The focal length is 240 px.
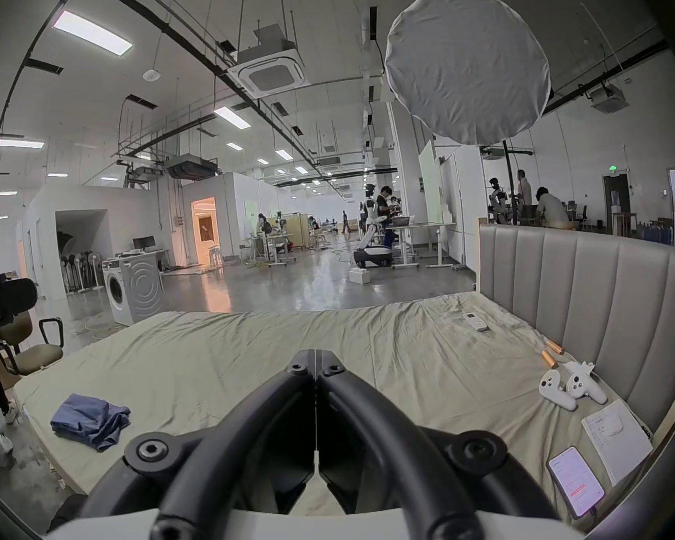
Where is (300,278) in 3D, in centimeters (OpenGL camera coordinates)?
(-65.5, -16.1, -420.6)

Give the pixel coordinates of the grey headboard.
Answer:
[591, 289]

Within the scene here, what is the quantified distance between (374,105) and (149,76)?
6.29m

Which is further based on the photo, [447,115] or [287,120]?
[287,120]

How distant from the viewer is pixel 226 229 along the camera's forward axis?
6.92 meters

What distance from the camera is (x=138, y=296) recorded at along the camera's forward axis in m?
2.11

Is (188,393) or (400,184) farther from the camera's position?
(400,184)

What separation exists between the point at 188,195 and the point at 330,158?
16.977 feet

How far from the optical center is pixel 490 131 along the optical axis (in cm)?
91.8

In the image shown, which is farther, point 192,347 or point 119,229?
point 119,229

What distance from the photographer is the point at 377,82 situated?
5.28 meters

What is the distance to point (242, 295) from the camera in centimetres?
345.7

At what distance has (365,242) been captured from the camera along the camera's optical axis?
14.301 ft

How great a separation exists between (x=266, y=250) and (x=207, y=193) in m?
3.07

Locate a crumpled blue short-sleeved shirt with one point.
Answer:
(90, 418)

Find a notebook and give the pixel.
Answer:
(617, 439)

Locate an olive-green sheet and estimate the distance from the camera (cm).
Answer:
(217, 346), 85.2 cm

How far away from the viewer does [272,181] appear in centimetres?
773.2

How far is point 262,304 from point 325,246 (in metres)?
4.91

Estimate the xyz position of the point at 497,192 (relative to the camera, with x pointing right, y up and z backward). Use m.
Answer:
(3.427, 1.536, -4.118)

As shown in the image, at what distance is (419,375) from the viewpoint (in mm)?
602
